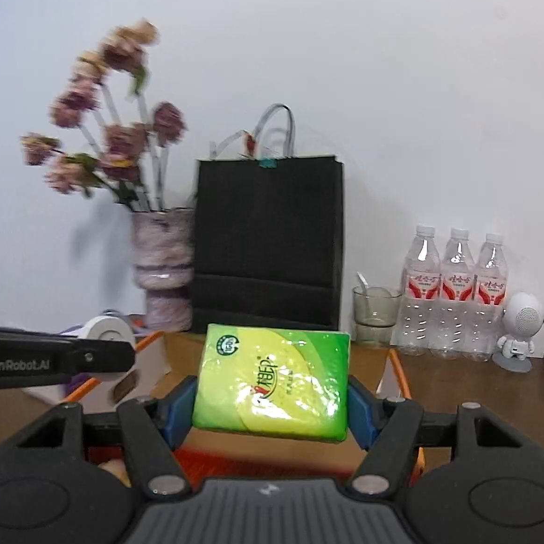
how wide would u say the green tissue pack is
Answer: 5.6 centimetres
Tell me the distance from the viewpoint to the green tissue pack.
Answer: 12.7 centimetres
